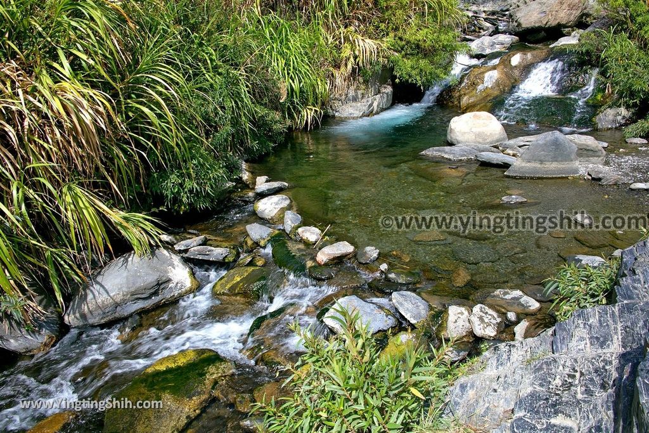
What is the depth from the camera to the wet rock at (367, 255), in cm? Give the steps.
Opposite edges: (355, 255), (379, 255)
True size parallel to the image plane ≈ 23.6 cm
Size in pixels = 379 − 355 = 24 px
Focal length ≈ 450 px
Distance from the camera = focal length × true size ÷ size in pixels = 450 × 23.6 ÷ 24 = 442.5 cm
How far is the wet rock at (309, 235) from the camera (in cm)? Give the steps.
Opposite edges: (297, 233), (322, 233)
True size parallel to the image plane ≈ 27.5 cm
Size in pixels = 322 − 297 = 25 px
Distance from the camera = focal length × true size ÷ size in pixels = 450 × 27.5 ÷ 25 = 495.0 cm
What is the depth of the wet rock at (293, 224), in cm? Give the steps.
Opposite edges: (290, 210), (290, 236)
True size parallel to the image plane ≈ 30.4 cm
Size in pixels = 236 − 210 = 26 px
Distance from the camera = focal length × true size ÷ size in pixels = 450 × 30.4 ÷ 26 = 526.2 cm
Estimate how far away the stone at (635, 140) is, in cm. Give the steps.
Opposite edges: (625, 140), (647, 141)
True size parallel to the image plane ≈ 35.8 cm
Size in pixels = √((647 − 625)² + (141 − 140)²) = 22 px
Distance from the camera = focal length × true size ÷ size in pixels = 450 × 35.8 ÷ 22 = 732.3 cm
